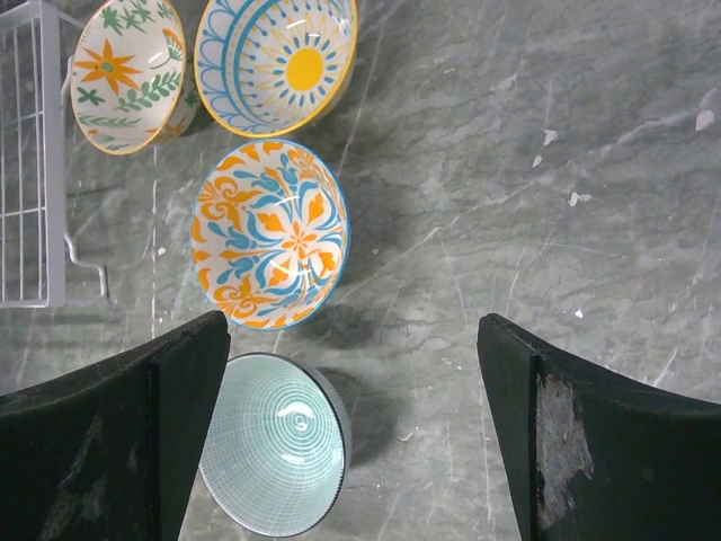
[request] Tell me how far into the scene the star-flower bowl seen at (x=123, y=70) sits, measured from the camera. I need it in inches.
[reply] 14.6 in
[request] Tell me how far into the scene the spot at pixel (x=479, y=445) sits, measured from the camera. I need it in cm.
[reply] 28.0 cm
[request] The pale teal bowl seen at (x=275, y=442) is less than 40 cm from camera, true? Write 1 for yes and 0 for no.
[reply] 1
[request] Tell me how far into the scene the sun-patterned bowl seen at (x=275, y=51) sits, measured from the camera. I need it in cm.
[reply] 32.7 cm
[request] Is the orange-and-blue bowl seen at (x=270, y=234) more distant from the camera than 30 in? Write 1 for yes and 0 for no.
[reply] 0
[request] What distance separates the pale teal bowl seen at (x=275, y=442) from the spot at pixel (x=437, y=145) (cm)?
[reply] 23.7 cm
